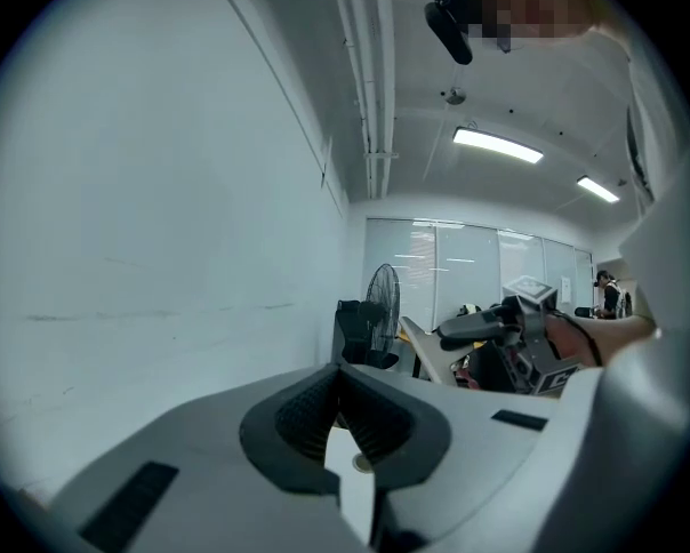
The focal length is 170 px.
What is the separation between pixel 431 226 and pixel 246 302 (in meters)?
2.801

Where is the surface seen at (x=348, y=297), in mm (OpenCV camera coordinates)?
(62, 324, 2614)

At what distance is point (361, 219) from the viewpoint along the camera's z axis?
2761 mm

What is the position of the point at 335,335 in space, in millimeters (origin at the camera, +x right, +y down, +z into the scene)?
(-133, 828, 2339)

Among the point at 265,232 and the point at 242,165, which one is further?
the point at 265,232

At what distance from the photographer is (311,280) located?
1.304m

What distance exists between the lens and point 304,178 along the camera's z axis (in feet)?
3.407

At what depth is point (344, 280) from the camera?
8.703 feet

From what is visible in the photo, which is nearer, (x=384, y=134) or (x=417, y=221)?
(x=384, y=134)

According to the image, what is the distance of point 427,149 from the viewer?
7.781 feet

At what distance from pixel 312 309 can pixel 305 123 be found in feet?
4.499

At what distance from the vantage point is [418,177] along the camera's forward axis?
2.666 metres

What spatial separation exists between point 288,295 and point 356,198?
7.980 feet

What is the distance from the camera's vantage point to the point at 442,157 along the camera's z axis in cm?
248.4

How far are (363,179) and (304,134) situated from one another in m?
2.127

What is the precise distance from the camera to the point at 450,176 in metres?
2.575

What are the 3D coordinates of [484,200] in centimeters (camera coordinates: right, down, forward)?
(247.4, -133.6, 244.6)

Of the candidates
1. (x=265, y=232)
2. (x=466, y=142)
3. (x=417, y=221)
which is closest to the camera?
(x=265, y=232)

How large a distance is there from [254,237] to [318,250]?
798 mm

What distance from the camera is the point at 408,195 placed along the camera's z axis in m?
2.684

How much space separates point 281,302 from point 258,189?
56.2 cm

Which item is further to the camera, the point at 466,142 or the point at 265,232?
the point at 466,142

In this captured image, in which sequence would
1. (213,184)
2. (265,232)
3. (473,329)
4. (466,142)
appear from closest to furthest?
(473,329) < (213,184) < (265,232) < (466,142)
